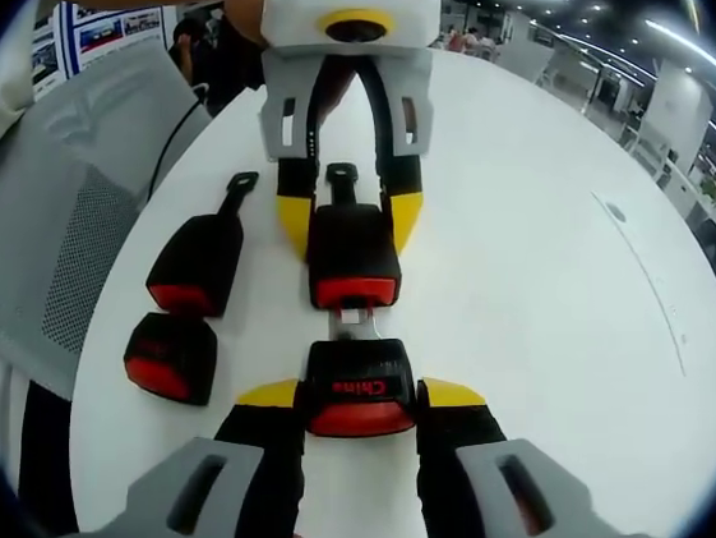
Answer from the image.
Q1. Depth order question: does the surface at <374, 220> come after the surface at <395, 65> going away from the camera? Yes or no?
A1. yes

Q2. Depth order question: does the surface at <162, 73> come after the surface at <283, 60> going away from the camera? Yes or no?
A2. yes

Q3. Depth order question: does the surface at <338, 496> come after the surface at <188, 288> going away from the camera? Yes or no?
A3. no

Q4. Give the depth of the surface at <532, 403> relative to the camera.
A4. Depth: 132 mm.

Q5. For the log: distance between the surface at <374, 220> and the surface at <162, 73>?
A5. About 411 mm, straight-line.

Q6. Distance between the surface at <532, 403> and the surface at <338, 496> please
A6. Around 129 mm.

Q7. Give an estimate of the distance between the surface at <283, 60> and the surface at <188, 288>.
A7. Estimated: 132 mm.

